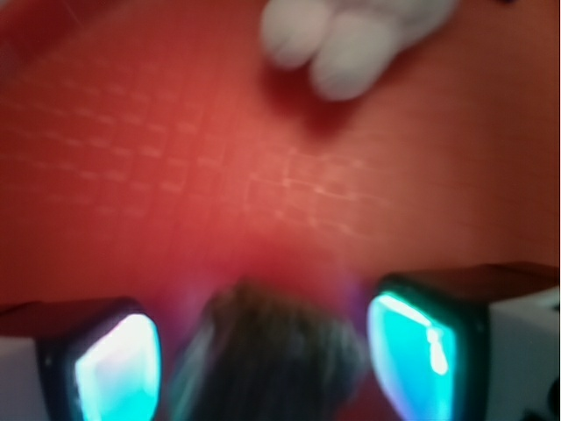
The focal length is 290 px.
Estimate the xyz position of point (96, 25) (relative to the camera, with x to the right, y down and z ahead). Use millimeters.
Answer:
(-53, -59, 85)

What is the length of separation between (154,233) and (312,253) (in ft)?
0.139

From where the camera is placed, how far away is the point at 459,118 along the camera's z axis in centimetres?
7.7

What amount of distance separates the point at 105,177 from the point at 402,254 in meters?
0.083

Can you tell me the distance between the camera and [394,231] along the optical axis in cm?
7.5

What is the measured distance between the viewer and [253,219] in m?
0.077

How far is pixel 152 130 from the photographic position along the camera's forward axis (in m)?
0.080

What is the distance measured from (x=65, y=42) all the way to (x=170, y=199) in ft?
0.208

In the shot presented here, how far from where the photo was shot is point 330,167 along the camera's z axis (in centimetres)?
7.7

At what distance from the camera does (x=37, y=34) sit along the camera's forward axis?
8.2 centimetres

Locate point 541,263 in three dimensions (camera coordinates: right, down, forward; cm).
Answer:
(7.5, 1.3, 7.2)

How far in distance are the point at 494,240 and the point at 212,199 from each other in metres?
0.077

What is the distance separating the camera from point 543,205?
0.243 feet

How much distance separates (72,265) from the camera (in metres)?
0.078

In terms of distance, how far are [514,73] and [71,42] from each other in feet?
0.449

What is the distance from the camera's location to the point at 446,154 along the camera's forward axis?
76mm

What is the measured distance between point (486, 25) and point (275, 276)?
0.099 meters

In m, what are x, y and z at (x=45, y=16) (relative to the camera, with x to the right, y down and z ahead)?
(-0.069, -0.062, 0.080)
